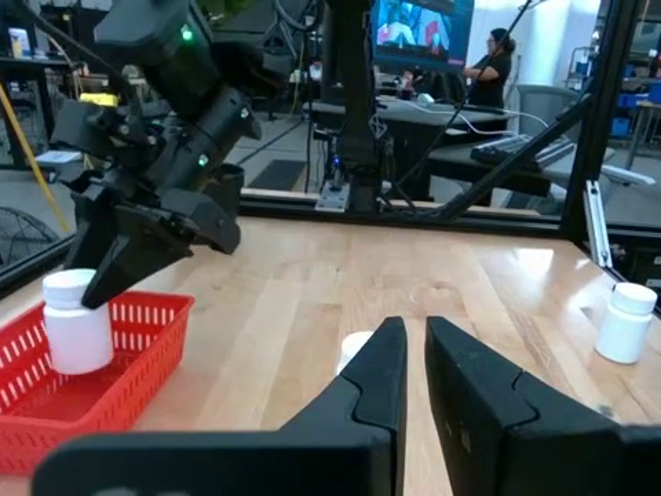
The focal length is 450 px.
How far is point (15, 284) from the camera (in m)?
0.474
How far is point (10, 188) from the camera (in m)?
3.062
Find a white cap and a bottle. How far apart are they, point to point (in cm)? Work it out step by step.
White cap: at (634, 298), depth ≈ 40.4 cm
Bottle: at (77, 324), depth ≈ 30.7 cm
Gap across the image ≈ 44.4 cm
Depth gap = 40.4 - 30.7 = 9.7 cm
Straight-line distance = √(gap across the image² + depth gap²) = √(44.4² + 9.7²) = 45.4 cm
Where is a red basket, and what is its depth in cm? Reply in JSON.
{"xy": [61, 405], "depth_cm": 31.8}
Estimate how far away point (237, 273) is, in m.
0.551
